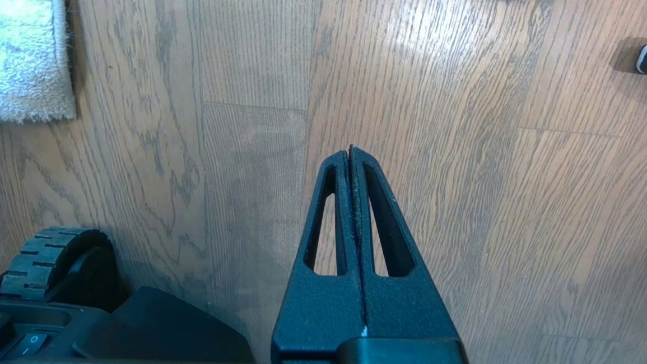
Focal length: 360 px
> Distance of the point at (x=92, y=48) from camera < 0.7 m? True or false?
True
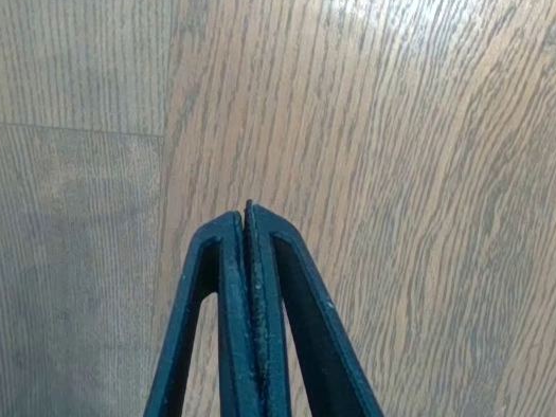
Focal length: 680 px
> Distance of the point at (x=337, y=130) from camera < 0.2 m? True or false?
False
